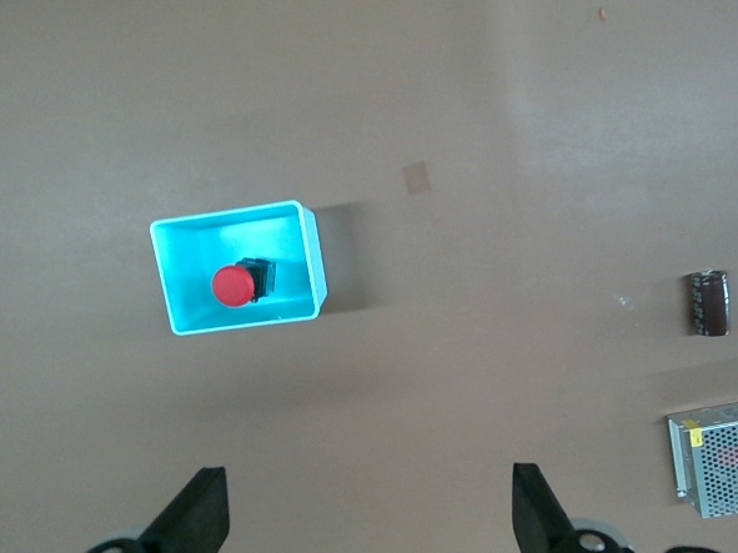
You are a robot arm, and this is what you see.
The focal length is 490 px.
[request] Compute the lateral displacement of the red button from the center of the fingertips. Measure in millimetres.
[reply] left 143mm
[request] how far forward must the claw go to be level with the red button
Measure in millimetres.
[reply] around 275mm
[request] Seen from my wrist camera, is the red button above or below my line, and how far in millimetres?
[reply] up 46mm
